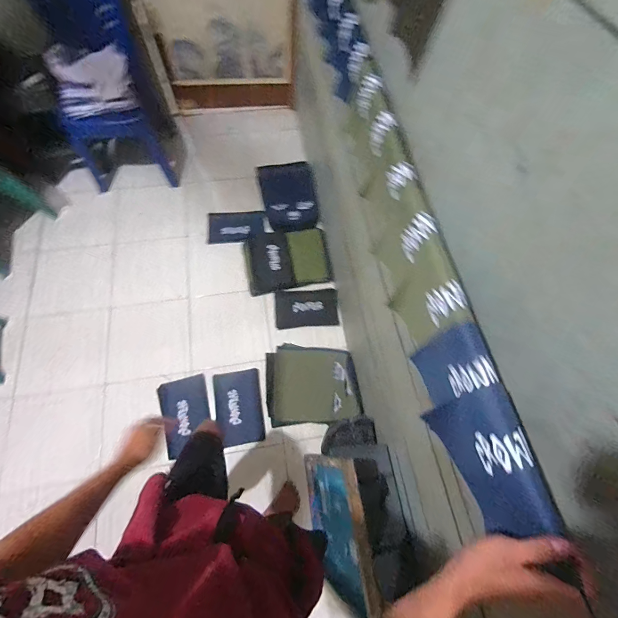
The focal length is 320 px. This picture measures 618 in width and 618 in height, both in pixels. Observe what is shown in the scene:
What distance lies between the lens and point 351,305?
65.97 inches

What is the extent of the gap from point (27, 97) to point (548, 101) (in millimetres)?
2263

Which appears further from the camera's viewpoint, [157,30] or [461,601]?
[157,30]

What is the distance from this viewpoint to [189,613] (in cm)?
26.4

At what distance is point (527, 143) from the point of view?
1.390 ft

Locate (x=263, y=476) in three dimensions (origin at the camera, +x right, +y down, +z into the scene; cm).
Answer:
(-20.2, 74.0, 140.3)

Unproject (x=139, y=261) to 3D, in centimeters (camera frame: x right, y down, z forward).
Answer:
(-97.0, -27.3, 181.8)

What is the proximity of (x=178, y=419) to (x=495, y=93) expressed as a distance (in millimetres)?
1588

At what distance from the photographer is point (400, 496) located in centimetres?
111.7

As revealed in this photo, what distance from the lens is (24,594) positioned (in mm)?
224

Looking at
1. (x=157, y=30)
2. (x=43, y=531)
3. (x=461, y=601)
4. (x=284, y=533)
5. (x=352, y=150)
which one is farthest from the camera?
(x=157, y=30)

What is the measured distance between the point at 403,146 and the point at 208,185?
5.913 feet

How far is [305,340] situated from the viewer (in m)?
1.664

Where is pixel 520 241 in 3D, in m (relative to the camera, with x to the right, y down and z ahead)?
(0.297, -0.095, 0.447)

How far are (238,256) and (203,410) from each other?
32.97 inches

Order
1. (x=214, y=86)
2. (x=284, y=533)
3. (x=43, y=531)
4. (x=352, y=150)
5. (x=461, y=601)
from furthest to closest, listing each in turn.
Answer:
(x=214, y=86), (x=352, y=150), (x=284, y=533), (x=43, y=531), (x=461, y=601)

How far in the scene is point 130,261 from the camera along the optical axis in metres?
1.809

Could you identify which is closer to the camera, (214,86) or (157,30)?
(157,30)

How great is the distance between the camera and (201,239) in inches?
72.86

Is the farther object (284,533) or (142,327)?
(142,327)

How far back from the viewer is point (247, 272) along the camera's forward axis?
5.778 feet

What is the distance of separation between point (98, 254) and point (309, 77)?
5.836ft

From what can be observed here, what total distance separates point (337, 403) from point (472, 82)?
1.326 metres
